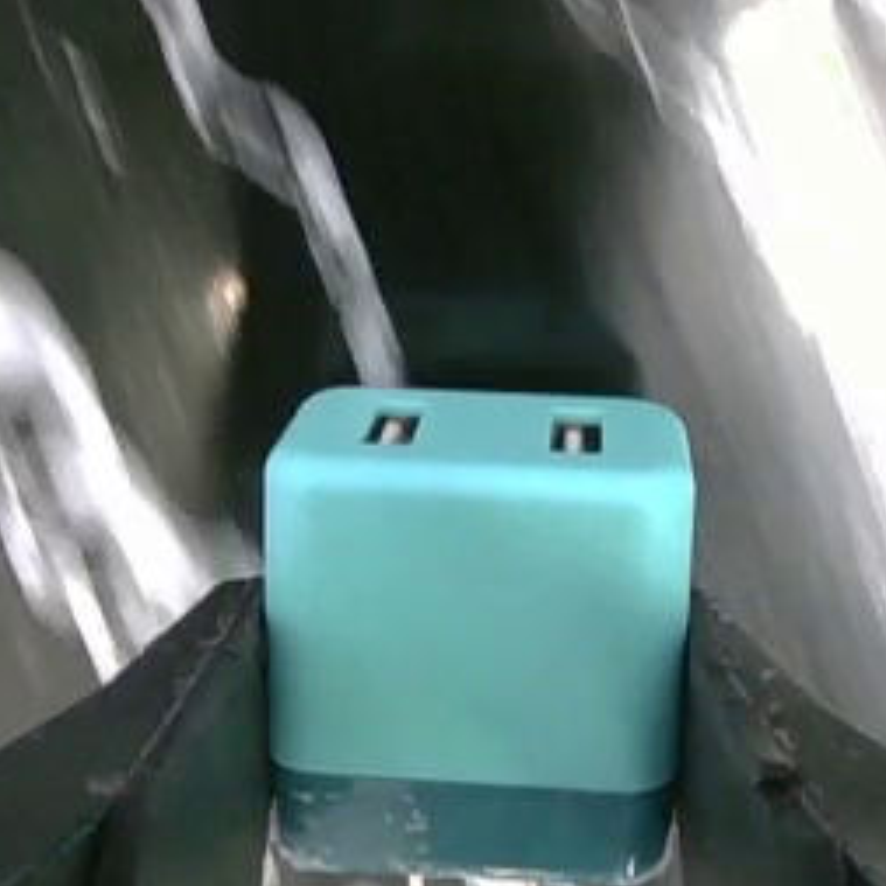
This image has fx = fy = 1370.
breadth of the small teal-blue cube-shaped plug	4 centimetres
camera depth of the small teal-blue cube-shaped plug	12 centimetres
